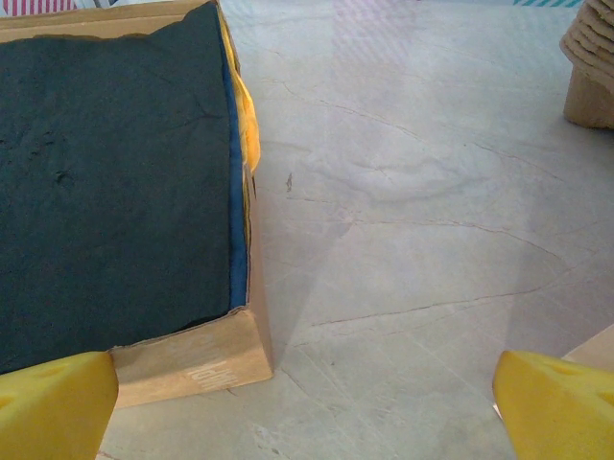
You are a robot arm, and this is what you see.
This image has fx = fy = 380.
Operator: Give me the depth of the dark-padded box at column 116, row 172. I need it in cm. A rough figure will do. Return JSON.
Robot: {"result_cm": 15}
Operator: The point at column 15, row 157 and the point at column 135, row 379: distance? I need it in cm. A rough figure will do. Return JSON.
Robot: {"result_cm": 12}
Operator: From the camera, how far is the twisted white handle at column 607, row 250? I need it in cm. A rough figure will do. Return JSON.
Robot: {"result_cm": null}
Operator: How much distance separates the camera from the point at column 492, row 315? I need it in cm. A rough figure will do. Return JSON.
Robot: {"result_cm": 15}
